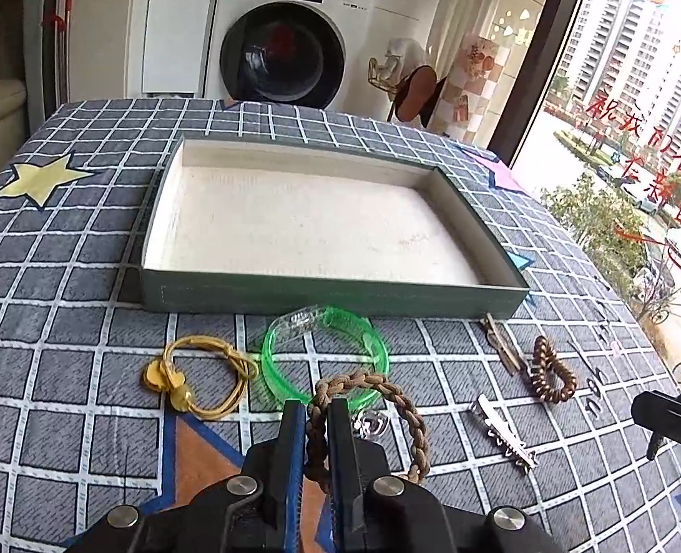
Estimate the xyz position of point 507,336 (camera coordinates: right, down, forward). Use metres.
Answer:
(0.138, 0.047, 0.294)

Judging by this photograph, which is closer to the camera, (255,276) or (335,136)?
(255,276)

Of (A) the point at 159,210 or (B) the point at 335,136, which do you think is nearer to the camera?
(A) the point at 159,210

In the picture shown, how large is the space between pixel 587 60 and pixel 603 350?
1187mm

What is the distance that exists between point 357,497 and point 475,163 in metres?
0.641

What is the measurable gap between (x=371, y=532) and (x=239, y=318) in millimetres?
193

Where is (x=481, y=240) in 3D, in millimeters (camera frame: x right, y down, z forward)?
(138, -37, 358)

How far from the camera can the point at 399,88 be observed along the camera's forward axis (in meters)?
1.378

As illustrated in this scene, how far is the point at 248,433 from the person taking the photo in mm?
183

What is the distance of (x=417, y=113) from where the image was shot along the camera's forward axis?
4.444 feet

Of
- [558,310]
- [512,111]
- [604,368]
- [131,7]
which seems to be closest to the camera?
[604,368]

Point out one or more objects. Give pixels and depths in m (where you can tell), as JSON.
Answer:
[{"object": "green bangle", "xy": [326, 360]}, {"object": "empty tray", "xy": [332, 294], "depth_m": 0.243}, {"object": "checked tablecloth", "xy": [1, 384], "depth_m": 0.151}]

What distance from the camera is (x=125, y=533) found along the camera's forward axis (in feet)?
0.163

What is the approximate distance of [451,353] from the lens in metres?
0.263

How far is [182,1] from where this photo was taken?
3.581 feet

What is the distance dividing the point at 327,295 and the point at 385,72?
142.4 centimetres

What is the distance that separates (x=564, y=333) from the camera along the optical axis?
0.322m

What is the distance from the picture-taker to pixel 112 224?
0.277m
